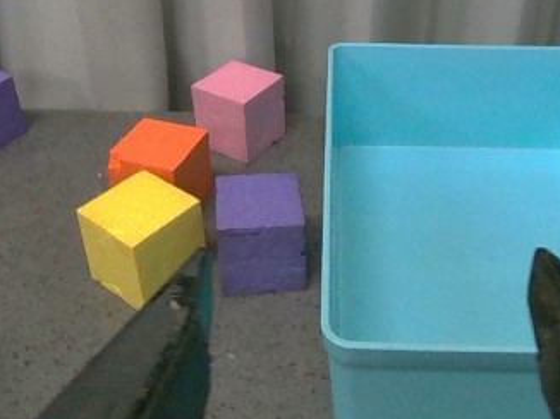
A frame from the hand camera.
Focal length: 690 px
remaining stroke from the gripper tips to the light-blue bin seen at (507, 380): 14 centimetres
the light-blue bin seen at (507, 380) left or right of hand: right
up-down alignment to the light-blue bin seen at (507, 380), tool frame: down by 20 centimetres
